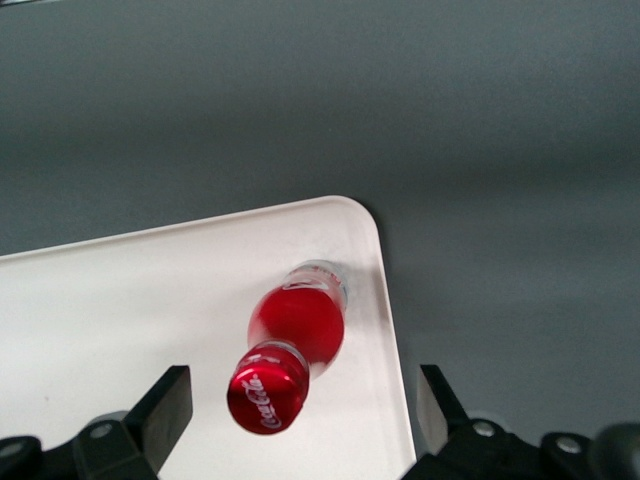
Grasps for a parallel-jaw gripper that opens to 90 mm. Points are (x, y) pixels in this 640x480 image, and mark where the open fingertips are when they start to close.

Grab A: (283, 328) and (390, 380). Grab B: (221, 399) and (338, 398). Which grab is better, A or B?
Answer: B

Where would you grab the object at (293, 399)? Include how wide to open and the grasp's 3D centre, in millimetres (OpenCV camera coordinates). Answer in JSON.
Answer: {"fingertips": [[224, 344], [331, 390]], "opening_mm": 52, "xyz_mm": [-21, 56, 171]}

